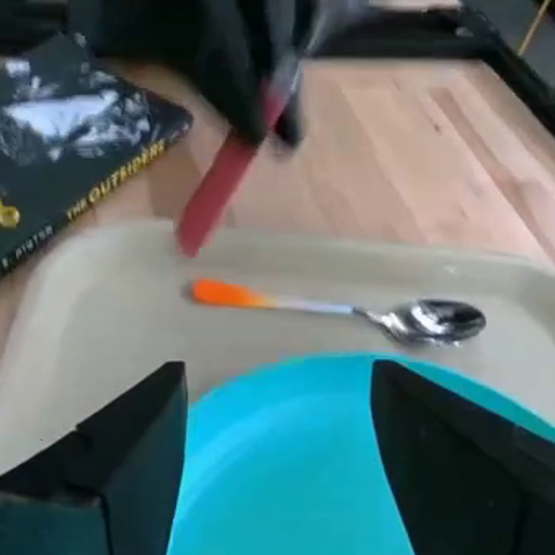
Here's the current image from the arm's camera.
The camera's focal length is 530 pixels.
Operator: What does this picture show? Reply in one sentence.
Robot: A robot gripper's view of a beige tray holding a spoon and a blue round item, with a book beside it on a wooden table and a blurry red-handled object held above.
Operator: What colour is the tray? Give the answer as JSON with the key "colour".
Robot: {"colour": "beige"}
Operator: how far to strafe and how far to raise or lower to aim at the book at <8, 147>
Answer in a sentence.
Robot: For a straight-on approach to the book at <8, 147>, shift the end effector 0.166 m to the left and 0.022 m up.
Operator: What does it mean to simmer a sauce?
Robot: Cook it gently just below boiling
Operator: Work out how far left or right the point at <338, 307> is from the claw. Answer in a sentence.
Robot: The left-right offset of the point at <338, 307> with respect to the end effector is 0.051 m to the right.
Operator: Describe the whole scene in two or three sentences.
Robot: A light wooden tabletop holds a pale tray with a metal spoon and a bright blue round dish-like item on it. A dark book lies at the left, and the black fingers of a gripper reach in from the bottom. Above the tray, another dark gripper-like shape holds a blurred red object.
